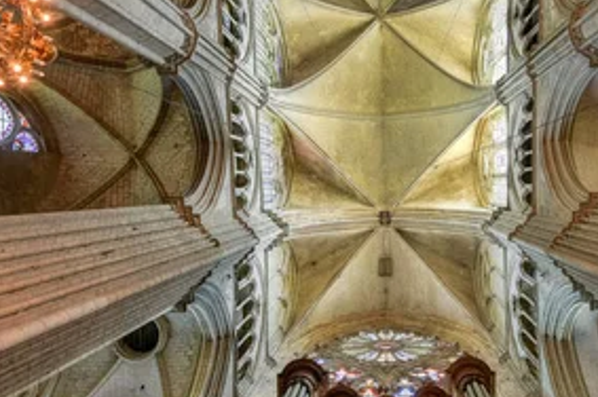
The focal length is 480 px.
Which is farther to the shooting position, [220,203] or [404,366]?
[404,366]

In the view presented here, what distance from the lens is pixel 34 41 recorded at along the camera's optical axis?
525 centimetres

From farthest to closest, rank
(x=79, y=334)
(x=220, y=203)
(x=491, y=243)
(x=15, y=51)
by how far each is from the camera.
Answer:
(x=491, y=243) > (x=220, y=203) > (x=79, y=334) > (x=15, y=51)

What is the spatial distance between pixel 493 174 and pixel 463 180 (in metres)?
1.48

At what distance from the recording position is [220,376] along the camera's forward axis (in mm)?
11481

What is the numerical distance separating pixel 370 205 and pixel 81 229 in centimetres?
1069

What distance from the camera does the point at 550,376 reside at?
9777 millimetres

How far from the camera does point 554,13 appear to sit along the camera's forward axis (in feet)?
27.8

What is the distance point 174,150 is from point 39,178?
3169 millimetres

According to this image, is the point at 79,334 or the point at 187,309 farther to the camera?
the point at 187,309

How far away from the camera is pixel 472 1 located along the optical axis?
13.1 meters

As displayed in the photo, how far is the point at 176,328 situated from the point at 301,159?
674cm

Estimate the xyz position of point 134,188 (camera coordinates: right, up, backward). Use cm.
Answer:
(-376, 25, -1234)

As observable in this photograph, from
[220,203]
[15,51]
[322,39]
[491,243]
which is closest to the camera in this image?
[15,51]

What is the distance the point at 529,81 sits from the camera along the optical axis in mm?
9485

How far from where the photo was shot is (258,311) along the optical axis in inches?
511

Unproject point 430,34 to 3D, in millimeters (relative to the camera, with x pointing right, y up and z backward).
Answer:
(4193, 5122, -14365)

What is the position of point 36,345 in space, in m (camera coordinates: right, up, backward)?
(-2.44, -1.41, -5.17)

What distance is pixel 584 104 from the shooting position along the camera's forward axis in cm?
916

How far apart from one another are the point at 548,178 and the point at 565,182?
34 centimetres

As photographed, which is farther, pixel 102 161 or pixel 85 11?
pixel 102 161

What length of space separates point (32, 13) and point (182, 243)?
4.38 metres

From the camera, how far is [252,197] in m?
12.4
